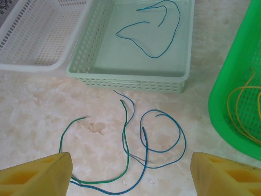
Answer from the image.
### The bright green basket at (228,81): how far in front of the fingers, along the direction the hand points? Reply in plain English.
Ignoring sideways offset, the bright green basket at (228,81) is ahead of the fingertips along the gripper's pointing direction by 6.3 inches.

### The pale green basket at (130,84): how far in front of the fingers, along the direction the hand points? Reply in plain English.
Ignoring sideways offset, the pale green basket at (130,84) is ahead of the fingertips along the gripper's pointing direction by 9.6 inches.

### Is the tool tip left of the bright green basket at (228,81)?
Yes

